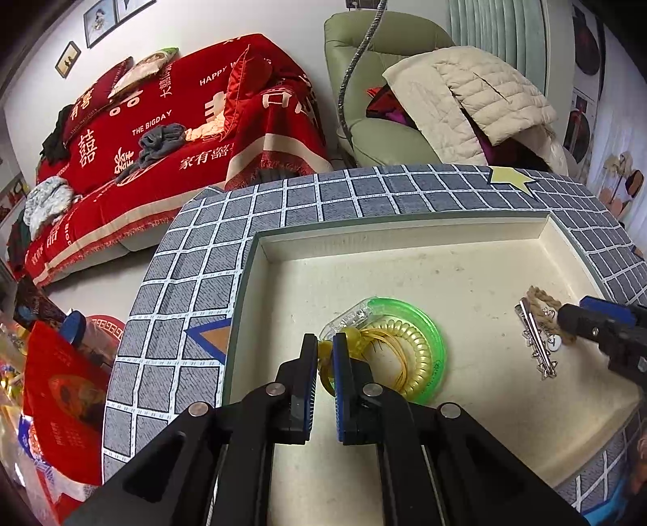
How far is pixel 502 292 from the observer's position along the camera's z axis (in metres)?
0.163

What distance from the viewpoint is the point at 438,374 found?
0.124m

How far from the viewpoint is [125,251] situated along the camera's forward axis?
0.963 metres

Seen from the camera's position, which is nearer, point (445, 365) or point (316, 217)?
point (445, 365)

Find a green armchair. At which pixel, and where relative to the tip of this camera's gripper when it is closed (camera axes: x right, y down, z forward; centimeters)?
(379, 81), offset (21.8, -84.4, 65.2)

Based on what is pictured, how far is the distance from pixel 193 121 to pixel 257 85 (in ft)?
1.762

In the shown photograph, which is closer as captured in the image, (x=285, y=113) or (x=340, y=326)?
(x=340, y=326)

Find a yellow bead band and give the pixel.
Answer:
[324, 350]

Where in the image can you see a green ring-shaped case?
[433,336]

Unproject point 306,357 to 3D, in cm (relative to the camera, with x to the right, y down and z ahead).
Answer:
(-0.8, 3.3, 10.0)

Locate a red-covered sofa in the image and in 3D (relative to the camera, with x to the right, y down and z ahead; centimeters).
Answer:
[162,134], at (-79.4, -69.1, 86.6)

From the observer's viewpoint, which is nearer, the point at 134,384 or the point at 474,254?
the point at 134,384

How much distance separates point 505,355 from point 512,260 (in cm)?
9.9

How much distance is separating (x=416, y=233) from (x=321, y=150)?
2.074 feet

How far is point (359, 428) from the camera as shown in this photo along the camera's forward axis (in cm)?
6.6

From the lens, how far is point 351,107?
0.774 meters

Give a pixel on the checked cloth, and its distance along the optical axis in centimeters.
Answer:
(324, 194), 27.6 centimeters

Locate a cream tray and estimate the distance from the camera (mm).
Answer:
(465, 275), 178 mm

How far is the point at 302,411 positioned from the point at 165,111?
1.591m

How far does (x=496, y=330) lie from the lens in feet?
0.471

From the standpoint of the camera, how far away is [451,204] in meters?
0.245

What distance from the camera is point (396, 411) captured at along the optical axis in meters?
0.067

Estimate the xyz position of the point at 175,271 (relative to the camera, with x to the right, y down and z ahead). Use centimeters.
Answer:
(-15.3, -0.6, 22.0)
